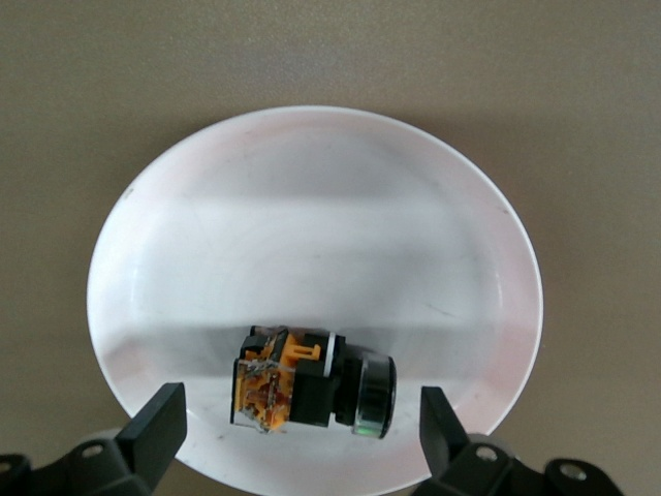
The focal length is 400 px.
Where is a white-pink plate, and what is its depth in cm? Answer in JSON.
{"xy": [310, 207], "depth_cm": 16.4}
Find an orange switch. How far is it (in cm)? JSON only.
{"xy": [310, 391], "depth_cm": 16.2}
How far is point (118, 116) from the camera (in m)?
0.15
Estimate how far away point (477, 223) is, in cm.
16.1
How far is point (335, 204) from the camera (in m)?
0.16
